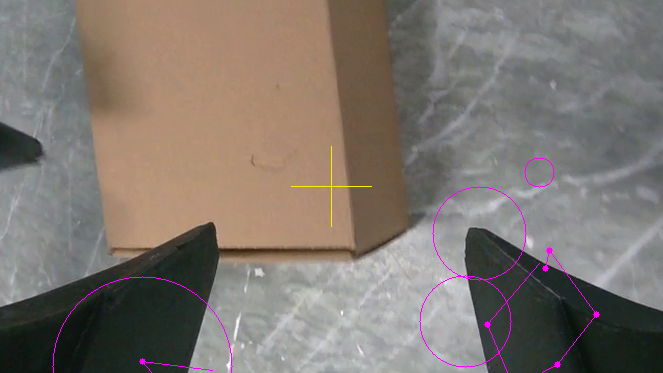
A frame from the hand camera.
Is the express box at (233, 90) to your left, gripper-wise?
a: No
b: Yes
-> b
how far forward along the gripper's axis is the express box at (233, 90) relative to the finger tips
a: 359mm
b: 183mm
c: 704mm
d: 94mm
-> d
